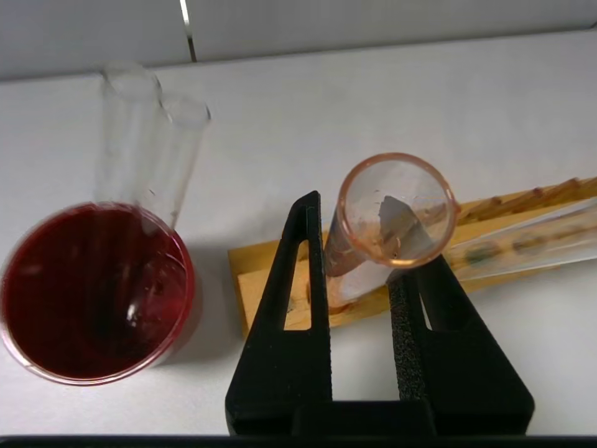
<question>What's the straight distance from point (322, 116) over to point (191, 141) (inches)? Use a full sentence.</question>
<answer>The direct distance between point (322, 116) and point (191, 141) works out to 4.1 inches.</answer>
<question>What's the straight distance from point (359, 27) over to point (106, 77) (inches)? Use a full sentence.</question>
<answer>The direct distance between point (359, 27) and point (106, 77) works out to 8.0 inches.</answer>
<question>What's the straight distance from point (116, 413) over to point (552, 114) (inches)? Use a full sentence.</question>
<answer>The direct distance between point (116, 413) and point (552, 114) works out to 16.7 inches.</answer>
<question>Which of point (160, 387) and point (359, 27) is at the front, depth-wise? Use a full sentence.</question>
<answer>In this photo, of point (160, 387) and point (359, 27), the one closer to the camera is point (160, 387).</answer>
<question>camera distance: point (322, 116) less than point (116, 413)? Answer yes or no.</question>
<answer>No.</answer>
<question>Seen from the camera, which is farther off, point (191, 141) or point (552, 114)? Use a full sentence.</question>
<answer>Of point (191, 141) and point (552, 114), the camera is farther from point (552, 114).</answer>
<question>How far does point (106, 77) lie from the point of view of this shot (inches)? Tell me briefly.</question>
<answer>Along the camera's viewing axis, point (106, 77) is 12.3 inches out.</answer>
